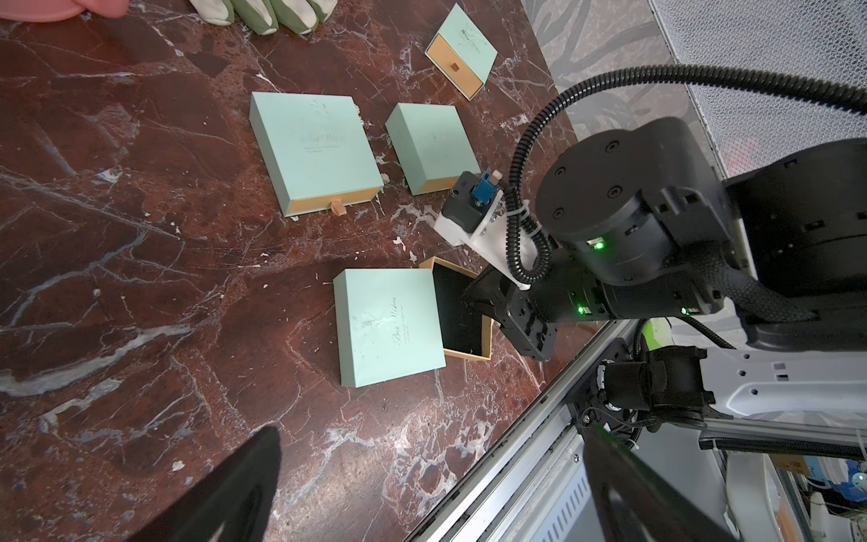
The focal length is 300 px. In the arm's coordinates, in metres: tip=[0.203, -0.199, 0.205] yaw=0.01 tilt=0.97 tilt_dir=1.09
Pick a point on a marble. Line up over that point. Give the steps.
Marble: at (170, 332)
Where the gripper would land: (297, 409)
Error right in the image ≈ -0.093 m
Error up in the image ≈ 0.050 m
Image right, in the arm's axes = (cos(yaw), sin(yaw)) = (cos(0.01), sin(0.01)) = (1.000, 0.010)
Image up, in the arm's axes = (-sin(yaw), cos(yaw)) = (-0.010, 1.000)
Move = error right × image right + error up × image up = -0.093 × (1.000, 0.010) + 0.050 × (-0.010, 1.000) = (-0.093, 0.049) m
Goal = tip + move = (0.203, -0.199) + (-0.093, 0.049) = (0.110, -0.150) m
Length of the move = √((-0.093)² + 0.049²) = 0.105 m
Lined up before moving (within 0.02 m)? 0.105 ≥ 0.02, so no
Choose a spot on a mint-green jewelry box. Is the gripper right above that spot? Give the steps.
Mint-green jewelry box: at (389, 339)
Where the gripper would land: (297, 409)
Error right in the image ≈ 0.062 m
Error up in the image ≈ 0.051 m
Image right, in the arm's axes = (cos(yaw), sin(yaw)) = (cos(0.01), sin(0.01)) = (1.000, 0.010)
Image up, in the arm's axes = (-sin(yaw), cos(yaw)) = (-0.010, 1.000)
Move = error right × image right + error up × image up = 0.062 × (1.000, 0.010) + 0.051 × (-0.010, 1.000) = (0.061, 0.052) m
Goal = tip + move = (0.203, -0.199) + (0.061, 0.052) = (0.264, -0.147) m
Length of the move = √(0.061² + 0.052²) = 0.080 m
Lined up (within 0.02 m)? 0.080 ≥ 0.02, so no
